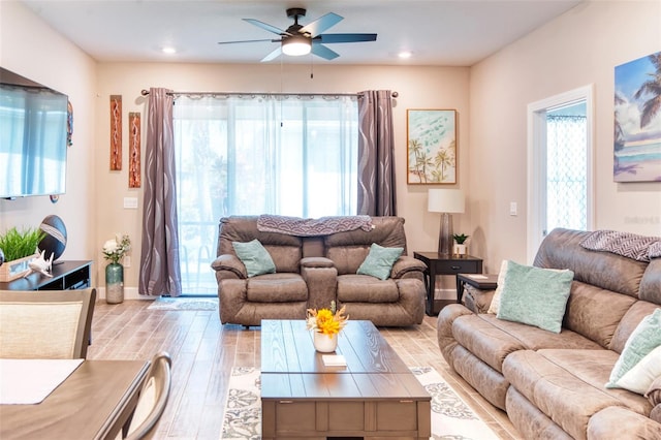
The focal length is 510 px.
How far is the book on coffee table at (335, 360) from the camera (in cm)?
265.8
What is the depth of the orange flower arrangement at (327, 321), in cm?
277.1
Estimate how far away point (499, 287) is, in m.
3.554
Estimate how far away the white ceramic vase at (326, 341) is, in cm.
281.2
